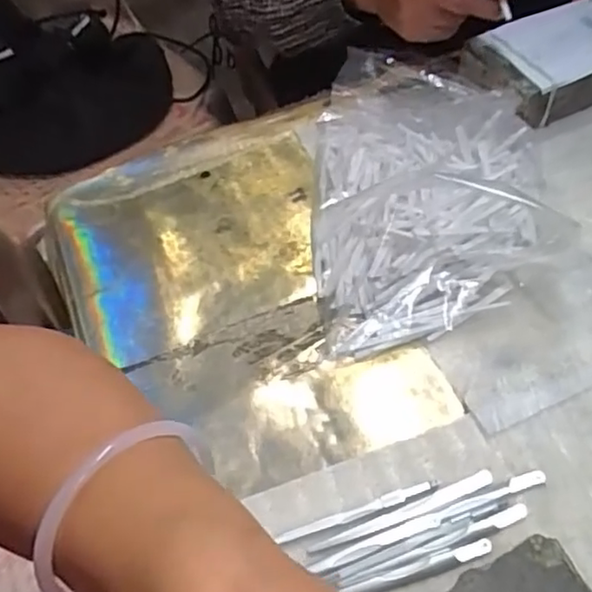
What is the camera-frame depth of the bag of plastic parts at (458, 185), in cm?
45.3
